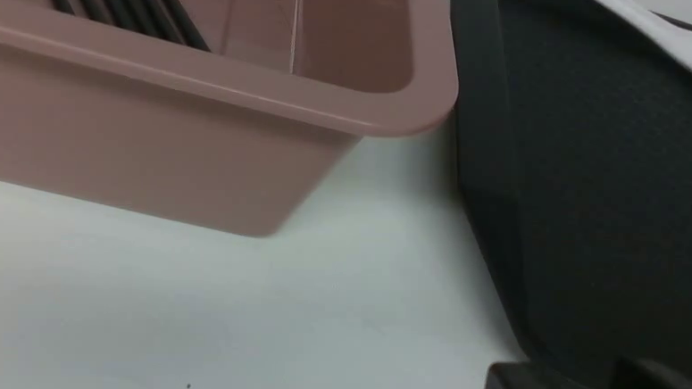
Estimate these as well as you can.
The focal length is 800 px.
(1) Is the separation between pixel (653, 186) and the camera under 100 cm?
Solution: Yep
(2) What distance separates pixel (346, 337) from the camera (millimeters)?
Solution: Roughly 281 mm
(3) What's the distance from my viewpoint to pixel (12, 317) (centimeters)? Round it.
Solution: Roughly 25 cm
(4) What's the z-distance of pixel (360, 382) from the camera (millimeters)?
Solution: Roughly 269 mm
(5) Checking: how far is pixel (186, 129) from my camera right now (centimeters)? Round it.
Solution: Roughly 24 cm
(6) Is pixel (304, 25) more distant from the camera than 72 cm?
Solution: Nope
